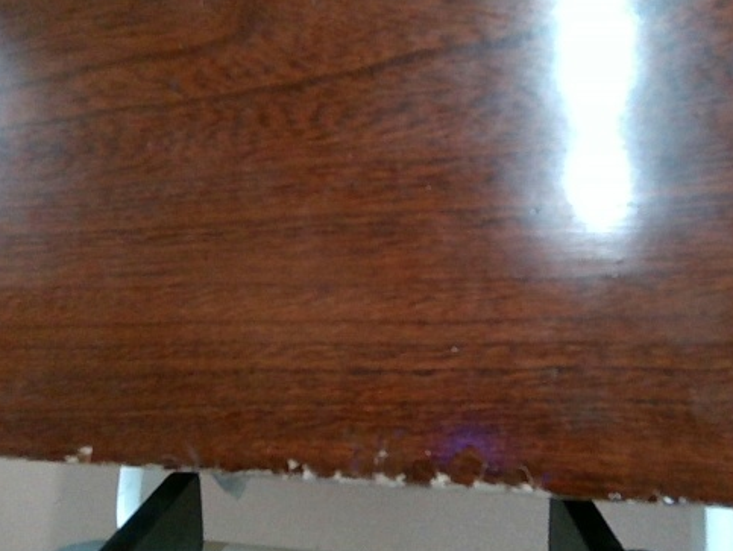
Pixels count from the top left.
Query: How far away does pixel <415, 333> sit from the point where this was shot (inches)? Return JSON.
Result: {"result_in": 4.3}
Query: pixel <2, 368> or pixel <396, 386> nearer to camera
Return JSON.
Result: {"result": "pixel <396, 386>"}
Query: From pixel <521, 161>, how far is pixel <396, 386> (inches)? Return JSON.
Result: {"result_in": 1.9}
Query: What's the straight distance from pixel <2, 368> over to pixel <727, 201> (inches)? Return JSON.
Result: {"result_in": 5.8}
